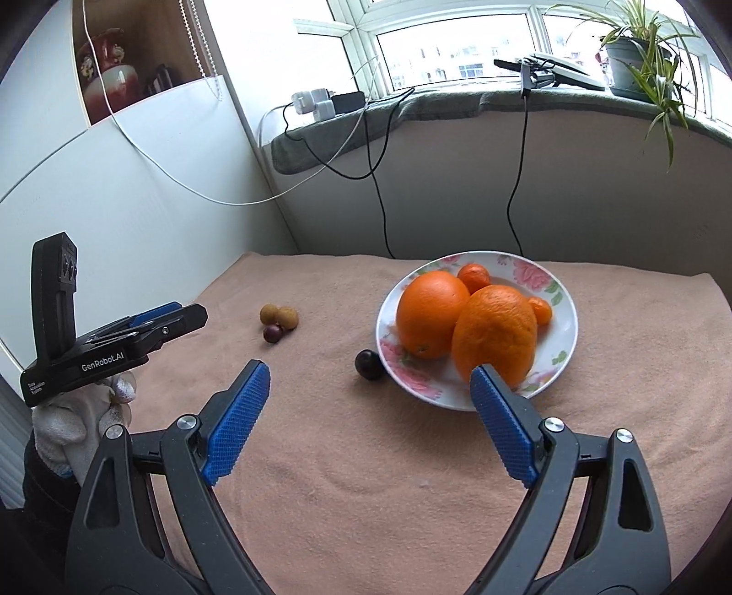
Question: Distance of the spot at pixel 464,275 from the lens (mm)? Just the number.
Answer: 249

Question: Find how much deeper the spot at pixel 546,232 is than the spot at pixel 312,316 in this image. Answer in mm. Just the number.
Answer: 53

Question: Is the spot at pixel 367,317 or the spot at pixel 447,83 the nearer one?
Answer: spot at pixel 367,317

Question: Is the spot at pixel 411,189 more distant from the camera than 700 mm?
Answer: No.

